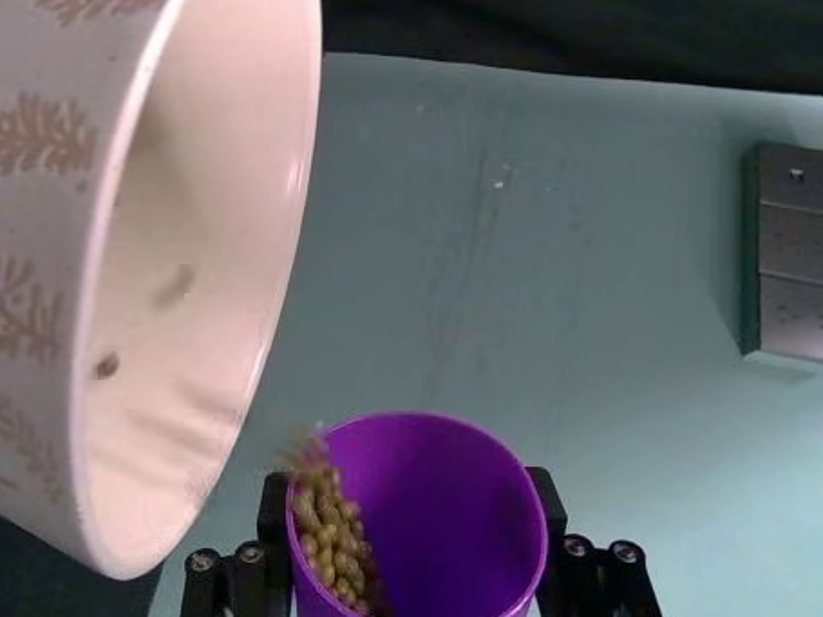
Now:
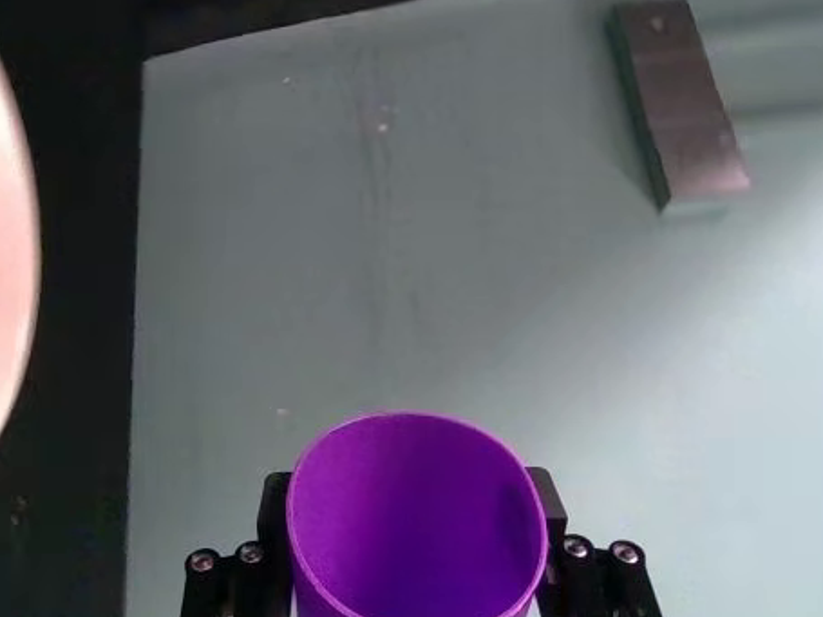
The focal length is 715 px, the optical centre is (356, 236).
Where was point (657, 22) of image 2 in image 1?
[796, 172]
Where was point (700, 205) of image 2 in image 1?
[787, 361]
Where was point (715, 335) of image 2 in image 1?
[761, 494]
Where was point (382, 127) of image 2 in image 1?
[498, 184]
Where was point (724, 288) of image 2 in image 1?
[784, 451]
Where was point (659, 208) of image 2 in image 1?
[743, 351]
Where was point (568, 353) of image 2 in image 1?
[612, 461]
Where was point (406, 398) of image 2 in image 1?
hidden
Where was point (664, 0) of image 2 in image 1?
[809, 153]
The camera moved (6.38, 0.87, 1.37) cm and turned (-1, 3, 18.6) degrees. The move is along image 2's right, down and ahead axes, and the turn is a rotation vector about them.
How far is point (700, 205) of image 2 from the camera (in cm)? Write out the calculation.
Same point in image 1: (787, 361)
Lens distortion: small
Corrected for the turn = (787, 361) rotated by (1, -3, -18.6) degrees = (752, 211)
Disparity in x = 752 − 700 = 52 px
Pixels from centre = 752 − 356 = 396 px
Depth = (focal length × move right − pixels from centre × move ahead) / disparity = (715 × 6.38 − 396 × 1.37) / 52 = (4561.7 − 542.52) / 52 = 4019.18 / 52 = 77.3 cm
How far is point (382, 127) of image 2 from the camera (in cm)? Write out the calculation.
Same point in image 1: (498, 184)
Lens distortion: small
Corrected for the turn = (498, 184) rotated by (1, -3, -18.6) degrees = (435, 136)
Disparity in x = 435 − 382 = 53 px
Pixels from centre = 435 − 356 = 79 px
Depth = (focal length × move right − pixels from centre × move ahead) / disparity = (715 × 6.38 − 79 × 1.37) / 53 = (4561.7 − 108.23) / 53 = 4453.47 / 53 = 84.0 cm
